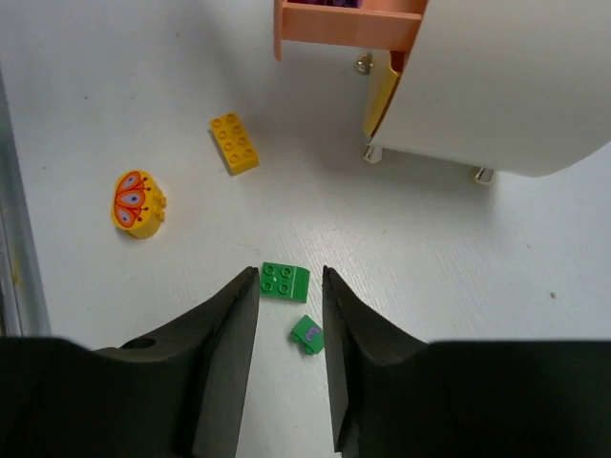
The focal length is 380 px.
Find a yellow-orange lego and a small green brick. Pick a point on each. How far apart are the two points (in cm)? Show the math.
Yellow-orange lego: at (241, 156), depth ≈ 39.6 cm
Small green brick: at (283, 281), depth ≈ 35.7 cm
Gap across the image ≈ 13.6 cm
Depth gap = 39.6 − 35.7 = 3.9 cm
Distance = √(gap across the image² + depth gap²) = √(13.6² + 3.9²) = 14.1 cm
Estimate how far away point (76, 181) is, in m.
0.40
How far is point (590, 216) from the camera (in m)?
0.42
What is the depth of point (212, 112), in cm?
43.3
